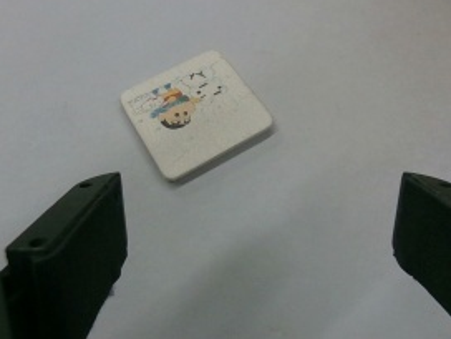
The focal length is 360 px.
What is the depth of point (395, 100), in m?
0.181
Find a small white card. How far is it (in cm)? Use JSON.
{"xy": [196, 113], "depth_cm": 18.2}
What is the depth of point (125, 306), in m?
0.143
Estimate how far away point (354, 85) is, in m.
0.187
